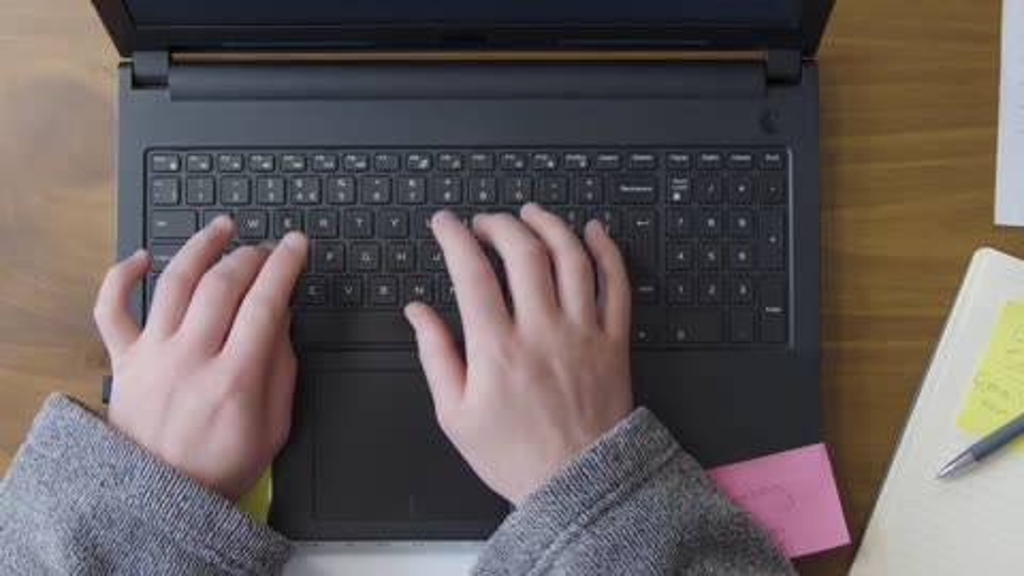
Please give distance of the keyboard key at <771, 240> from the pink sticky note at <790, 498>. 14.3cm
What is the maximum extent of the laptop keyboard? 35.4cm
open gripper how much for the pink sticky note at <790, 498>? 7.8cm
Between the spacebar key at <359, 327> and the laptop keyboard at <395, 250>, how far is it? 4.7cm
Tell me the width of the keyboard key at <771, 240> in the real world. 1.4cm
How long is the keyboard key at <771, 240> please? 3.3cm
